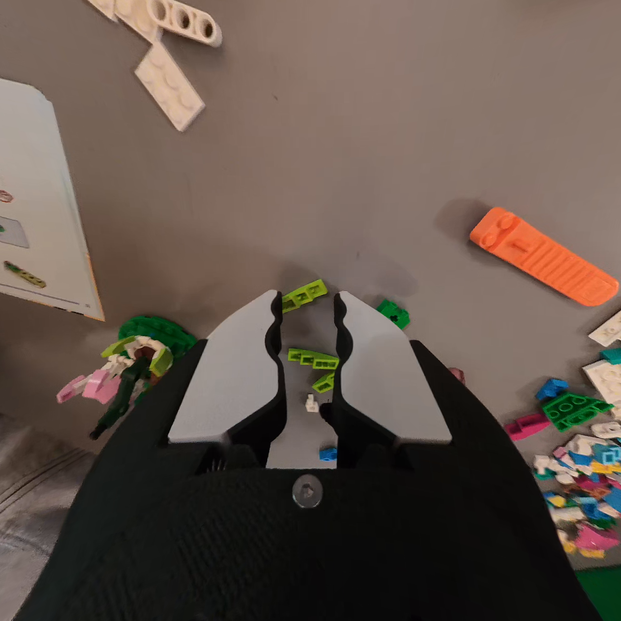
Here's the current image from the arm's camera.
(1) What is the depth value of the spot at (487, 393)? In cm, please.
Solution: about 16.7 centimeters
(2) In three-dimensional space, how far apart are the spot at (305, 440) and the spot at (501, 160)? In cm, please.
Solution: about 22.3 centimeters
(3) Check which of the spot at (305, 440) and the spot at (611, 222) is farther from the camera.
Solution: the spot at (305, 440)
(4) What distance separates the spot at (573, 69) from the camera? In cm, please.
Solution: about 8.9 centimeters
